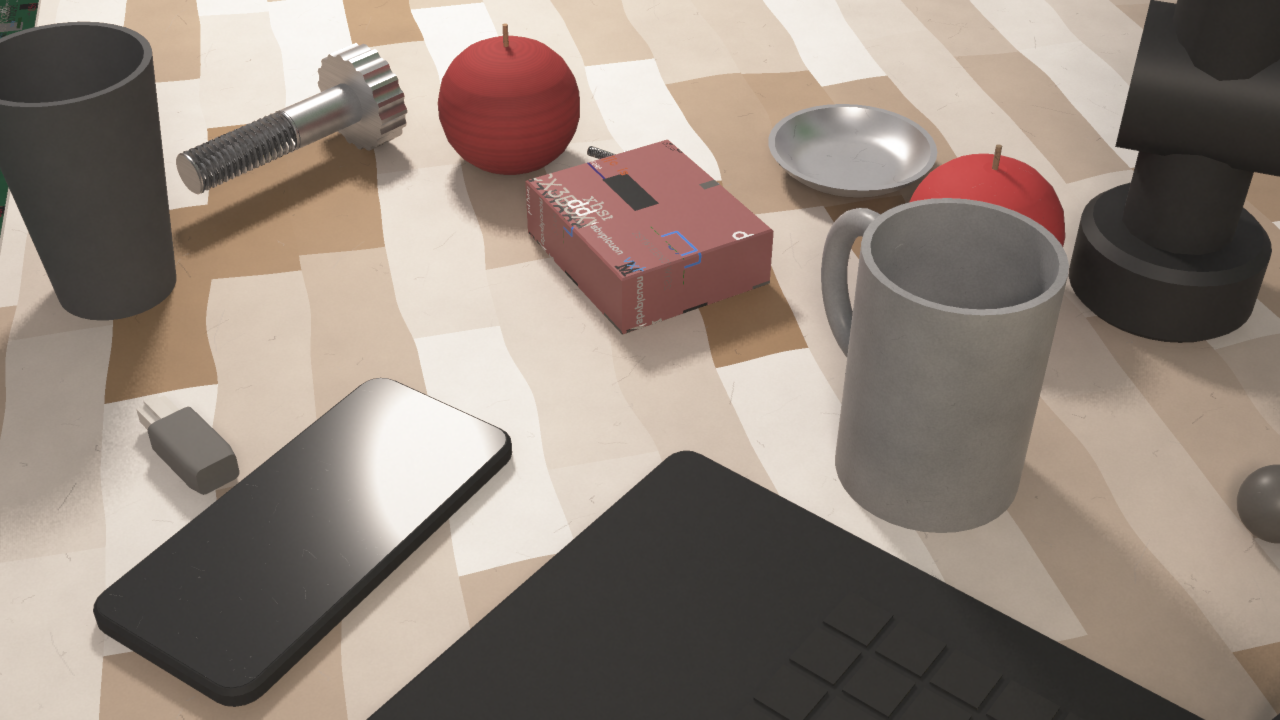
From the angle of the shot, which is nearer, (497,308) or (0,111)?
(0,111)

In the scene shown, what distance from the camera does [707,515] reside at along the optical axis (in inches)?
19.55

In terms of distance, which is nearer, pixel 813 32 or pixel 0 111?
pixel 0 111

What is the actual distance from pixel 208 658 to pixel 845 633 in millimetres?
197

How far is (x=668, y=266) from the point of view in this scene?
58.4 centimetres

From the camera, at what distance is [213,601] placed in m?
0.470

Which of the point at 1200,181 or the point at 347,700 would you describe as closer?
the point at 347,700

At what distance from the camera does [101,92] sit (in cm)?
53.4

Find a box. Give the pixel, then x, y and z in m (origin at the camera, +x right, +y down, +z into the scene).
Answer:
(648, 234), at (0.003, -0.051, 0.599)

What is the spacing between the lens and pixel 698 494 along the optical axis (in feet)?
1.655

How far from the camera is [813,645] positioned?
1.481ft

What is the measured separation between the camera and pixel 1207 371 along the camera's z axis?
0.578 m

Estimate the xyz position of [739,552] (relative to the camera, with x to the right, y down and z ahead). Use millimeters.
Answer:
(33, 63, 483)

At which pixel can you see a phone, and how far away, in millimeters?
(301, 540), 491 millimeters

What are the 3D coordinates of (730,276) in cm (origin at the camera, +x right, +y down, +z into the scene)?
(3.7, -3.4, 60.5)

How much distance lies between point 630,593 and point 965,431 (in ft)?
0.397

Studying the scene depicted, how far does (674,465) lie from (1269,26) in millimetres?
259

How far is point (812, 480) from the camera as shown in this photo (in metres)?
0.528

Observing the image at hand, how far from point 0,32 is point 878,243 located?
2405 mm
